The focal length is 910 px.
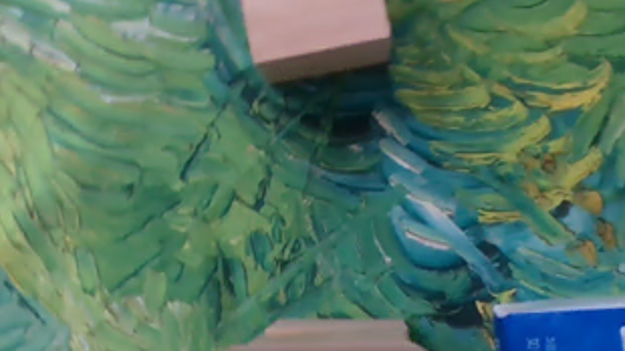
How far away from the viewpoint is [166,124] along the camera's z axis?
0.447m

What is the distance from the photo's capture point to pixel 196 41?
450 millimetres

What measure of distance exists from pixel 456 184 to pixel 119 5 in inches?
7.35

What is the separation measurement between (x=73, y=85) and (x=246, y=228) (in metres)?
0.110

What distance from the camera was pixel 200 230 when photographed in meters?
0.441

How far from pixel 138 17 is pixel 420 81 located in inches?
5.59

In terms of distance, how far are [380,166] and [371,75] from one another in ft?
0.146

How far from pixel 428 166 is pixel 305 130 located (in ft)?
0.204

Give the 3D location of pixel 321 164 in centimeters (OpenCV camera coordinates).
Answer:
(0.4, -0.5, 44.1)

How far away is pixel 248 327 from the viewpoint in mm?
435

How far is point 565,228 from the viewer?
16.89 inches

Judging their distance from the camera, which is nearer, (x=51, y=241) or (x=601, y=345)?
(x=601, y=345)

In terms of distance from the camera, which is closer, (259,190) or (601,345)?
(601,345)

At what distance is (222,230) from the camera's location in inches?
17.33

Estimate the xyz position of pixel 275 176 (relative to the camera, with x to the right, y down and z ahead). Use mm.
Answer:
(-18, 1, 441)

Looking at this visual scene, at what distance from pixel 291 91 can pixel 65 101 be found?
0.362ft

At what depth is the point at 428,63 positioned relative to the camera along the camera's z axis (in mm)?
443

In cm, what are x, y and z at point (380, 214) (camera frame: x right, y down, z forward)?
(3.3, 1.9, 43.7)

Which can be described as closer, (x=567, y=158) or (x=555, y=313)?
(x=555, y=313)

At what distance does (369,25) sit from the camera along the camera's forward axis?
388mm

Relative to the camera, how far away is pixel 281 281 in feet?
1.432
